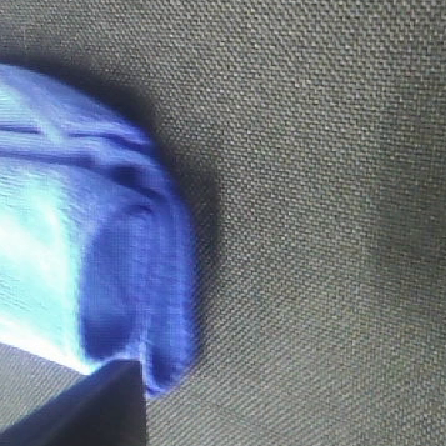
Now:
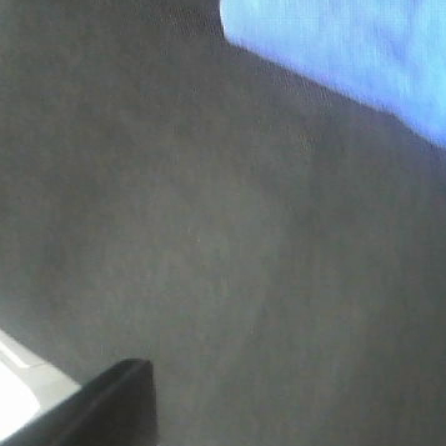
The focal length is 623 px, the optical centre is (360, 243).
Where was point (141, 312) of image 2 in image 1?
out of view
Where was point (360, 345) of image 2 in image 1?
out of view
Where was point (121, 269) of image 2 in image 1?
out of view
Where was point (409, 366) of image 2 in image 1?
out of view
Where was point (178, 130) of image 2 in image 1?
out of view
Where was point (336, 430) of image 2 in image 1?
out of view
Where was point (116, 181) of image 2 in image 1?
out of view
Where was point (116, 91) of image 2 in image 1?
out of view
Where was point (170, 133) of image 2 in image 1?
out of view
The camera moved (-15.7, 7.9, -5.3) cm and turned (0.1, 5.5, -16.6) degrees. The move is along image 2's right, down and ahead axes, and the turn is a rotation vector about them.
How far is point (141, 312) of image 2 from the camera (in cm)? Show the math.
Match in image 1: out of view, so can't triangulate
Depth ≈ 36.6 cm
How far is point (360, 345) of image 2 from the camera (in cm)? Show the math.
Match in image 1: out of view, so can't triangulate
Depth ≈ 30.5 cm
